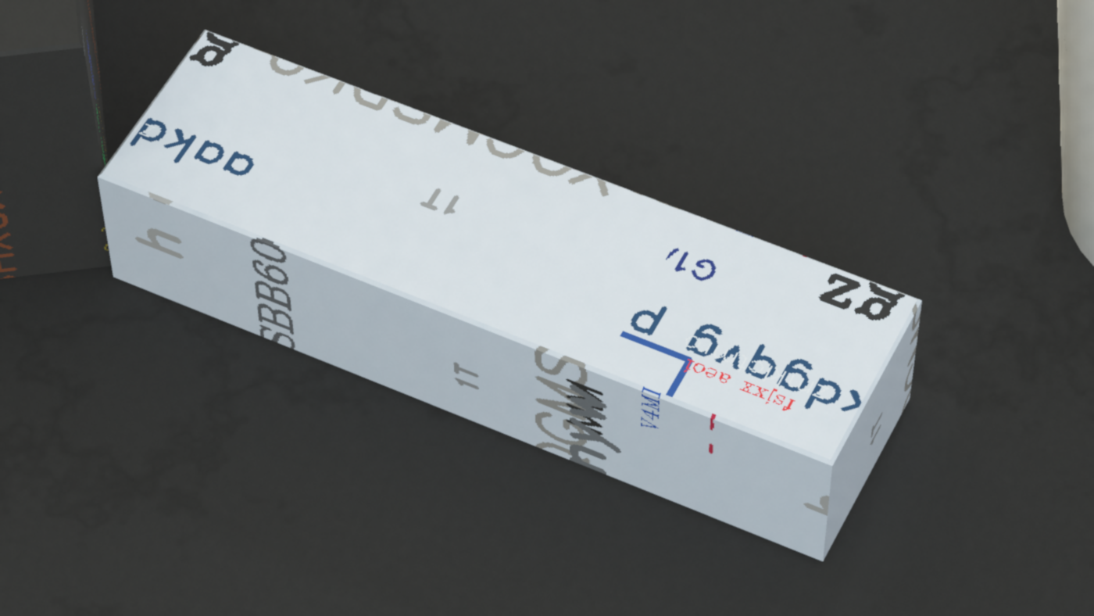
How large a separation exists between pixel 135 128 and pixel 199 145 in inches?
0.60

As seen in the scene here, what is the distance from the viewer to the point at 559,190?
81.2 cm

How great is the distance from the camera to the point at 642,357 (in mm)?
784

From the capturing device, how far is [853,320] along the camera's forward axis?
790mm

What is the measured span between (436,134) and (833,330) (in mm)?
101

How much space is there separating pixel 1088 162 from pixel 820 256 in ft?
0.223

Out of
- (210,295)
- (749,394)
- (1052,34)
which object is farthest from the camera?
(1052,34)

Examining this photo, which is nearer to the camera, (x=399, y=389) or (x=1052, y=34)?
(x=399, y=389)

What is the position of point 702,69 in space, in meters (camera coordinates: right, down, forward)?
(0.037, -0.056, 0.882)

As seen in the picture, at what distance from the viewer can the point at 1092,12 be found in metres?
0.772

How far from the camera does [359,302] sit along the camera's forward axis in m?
0.804

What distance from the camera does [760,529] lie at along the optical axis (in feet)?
2.620

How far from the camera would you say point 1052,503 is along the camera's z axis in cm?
80.7

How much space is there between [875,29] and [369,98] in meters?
0.135

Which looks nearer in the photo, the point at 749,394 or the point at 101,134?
the point at 749,394

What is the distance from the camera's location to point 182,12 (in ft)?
2.932

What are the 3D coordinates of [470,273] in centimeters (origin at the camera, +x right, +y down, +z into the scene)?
(-1.6, -0.7, 79.8)

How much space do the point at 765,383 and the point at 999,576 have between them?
68 millimetres

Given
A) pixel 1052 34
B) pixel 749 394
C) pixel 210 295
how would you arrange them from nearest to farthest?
pixel 749 394, pixel 210 295, pixel 1052 34

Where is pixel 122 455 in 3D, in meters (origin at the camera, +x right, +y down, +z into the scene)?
(-0.093, 0.032, 0.815)

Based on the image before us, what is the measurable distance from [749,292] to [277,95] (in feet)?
0.386

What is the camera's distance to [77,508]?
31.77 inches

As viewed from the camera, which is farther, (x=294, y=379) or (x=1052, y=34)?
(x=1052, y=34)
